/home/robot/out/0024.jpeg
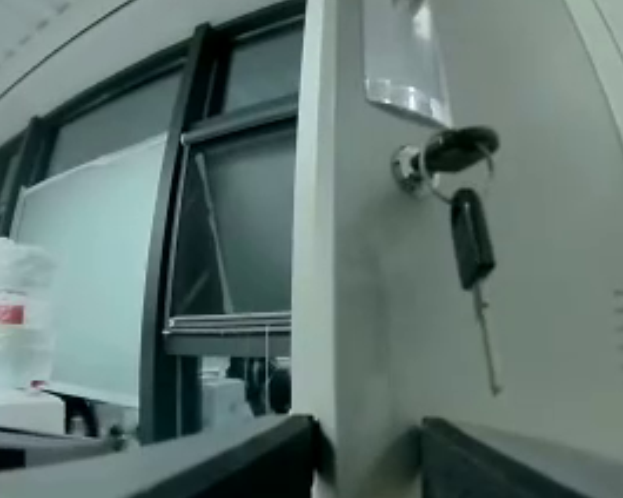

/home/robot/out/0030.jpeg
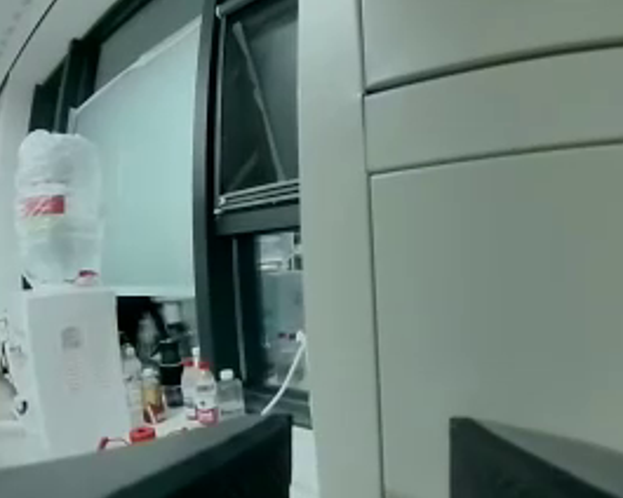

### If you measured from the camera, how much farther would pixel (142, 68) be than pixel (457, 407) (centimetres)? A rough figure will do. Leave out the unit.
163

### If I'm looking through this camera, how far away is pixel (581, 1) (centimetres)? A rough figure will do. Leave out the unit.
8

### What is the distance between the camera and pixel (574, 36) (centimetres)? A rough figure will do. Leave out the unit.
8

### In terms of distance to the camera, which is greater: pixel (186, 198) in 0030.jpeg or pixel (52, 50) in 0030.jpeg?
pixel (52, 50) in 0030.jpeg

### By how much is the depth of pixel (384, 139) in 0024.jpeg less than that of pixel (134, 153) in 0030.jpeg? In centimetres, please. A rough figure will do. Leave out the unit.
159

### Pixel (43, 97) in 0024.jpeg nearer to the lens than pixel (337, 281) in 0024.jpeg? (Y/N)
N.

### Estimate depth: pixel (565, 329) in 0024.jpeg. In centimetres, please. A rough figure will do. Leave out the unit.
14

